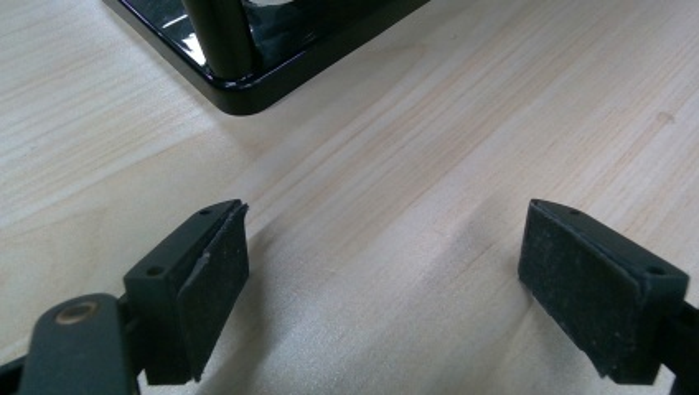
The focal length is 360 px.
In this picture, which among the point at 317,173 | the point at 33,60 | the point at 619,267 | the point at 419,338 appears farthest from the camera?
the point at 33,60

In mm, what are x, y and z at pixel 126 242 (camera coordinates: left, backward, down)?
(67, -106, 13)

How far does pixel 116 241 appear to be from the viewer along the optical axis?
10.7 centimetres

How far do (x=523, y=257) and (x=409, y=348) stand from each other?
0.040 meters

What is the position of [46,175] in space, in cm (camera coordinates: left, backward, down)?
(10.0, -11.7, -0.7)

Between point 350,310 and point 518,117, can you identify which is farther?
point 518,117

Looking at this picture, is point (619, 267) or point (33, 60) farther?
point (33, 60)

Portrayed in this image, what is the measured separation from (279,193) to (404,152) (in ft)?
0.146

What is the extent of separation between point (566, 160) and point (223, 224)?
0.113 m

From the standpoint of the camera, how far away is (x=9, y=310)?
97 mm

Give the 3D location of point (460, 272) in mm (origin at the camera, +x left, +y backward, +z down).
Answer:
(-32, -103, 22)

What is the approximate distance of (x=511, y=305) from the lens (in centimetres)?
9.9

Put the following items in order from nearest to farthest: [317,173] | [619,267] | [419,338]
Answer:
[619,267] < [419,338] < [317,173]

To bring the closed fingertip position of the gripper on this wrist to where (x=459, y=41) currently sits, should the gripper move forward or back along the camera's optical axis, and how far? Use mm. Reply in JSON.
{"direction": "forward", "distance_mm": 37}

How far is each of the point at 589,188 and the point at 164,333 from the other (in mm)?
127

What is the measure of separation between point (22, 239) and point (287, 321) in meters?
0.085

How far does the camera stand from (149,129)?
12.7 cm

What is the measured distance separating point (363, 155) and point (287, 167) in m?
0.026

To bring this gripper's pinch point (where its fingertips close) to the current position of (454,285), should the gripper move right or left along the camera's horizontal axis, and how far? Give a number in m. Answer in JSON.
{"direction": "right", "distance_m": 0.020}

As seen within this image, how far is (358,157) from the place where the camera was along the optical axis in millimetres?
122

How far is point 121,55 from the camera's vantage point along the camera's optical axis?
14.4 cm

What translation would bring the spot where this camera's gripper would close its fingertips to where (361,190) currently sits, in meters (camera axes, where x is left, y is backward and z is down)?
(0.006, -0.002, -0.010)

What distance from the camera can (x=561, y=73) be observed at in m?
0.142

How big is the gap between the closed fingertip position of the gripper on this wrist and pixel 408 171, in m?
0.020

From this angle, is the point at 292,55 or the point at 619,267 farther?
the point at 292,55

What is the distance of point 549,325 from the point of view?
0.097m

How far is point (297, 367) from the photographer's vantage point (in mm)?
91
